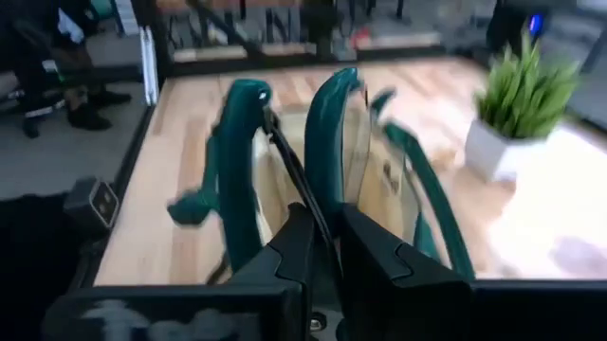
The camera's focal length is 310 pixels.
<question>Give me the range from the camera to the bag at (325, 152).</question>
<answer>Roughly 105 millimetres.</answer>
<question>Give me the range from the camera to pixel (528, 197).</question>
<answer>Roughly 386 millimetres.</answer>
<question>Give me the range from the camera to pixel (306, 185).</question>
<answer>Roughly 104 millimetres.</answer>
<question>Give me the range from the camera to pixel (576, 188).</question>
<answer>Roughly 399 millimetres.</answer>
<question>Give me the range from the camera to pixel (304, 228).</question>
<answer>Roughly 84 millimetres.</answer>
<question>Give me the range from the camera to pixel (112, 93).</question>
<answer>Roughly 2436 millimetres.</answer>
